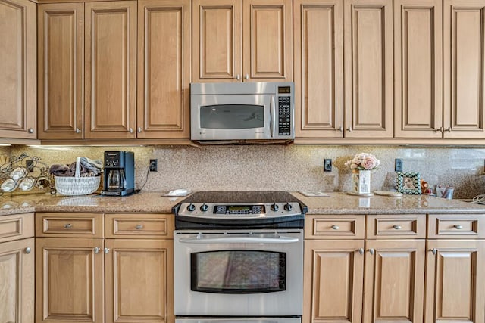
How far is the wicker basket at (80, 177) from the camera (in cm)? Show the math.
Opposite edges: (54, 176), (100, 176)
Actual size ≈ 34.2 cm
Apparent size = 100 - 54 = 46 px
Focal length ≈ 250 px
Distance = focal length × actual size / apparent size = 250 × 34.2 / 46 = 185.9 cm
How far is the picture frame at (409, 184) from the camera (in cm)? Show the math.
Opposite edges: (395, 183), (420, 183)
Actual size ≈ 20.4 cm
Apparent size = 420 - 395 = 25 px
Distance = focal length × actual size / apparent size = 250 × 20.4 / 25 = 204.0 cm
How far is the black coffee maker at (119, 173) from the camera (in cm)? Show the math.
Opposite edges: (117, 151), (117, 196)
Actual size ≈ 33.6 cm
Apparent size = 196 - 151 = 45 px
Distance = focal length × actual size / apparent size = 250 × 33.6 / 45 = 186.7 cm
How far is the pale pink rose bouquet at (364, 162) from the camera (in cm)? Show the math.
Opposite edges: (344, 163), (379, 164)
Actual size ≈ 26.5 cm
Apparent size = √((379 - 344)² + (164 - 163)²) = 35 px
Distance = focal length × actual size / apparent size = 250 × 26.5 / 35 = 189.3 cm
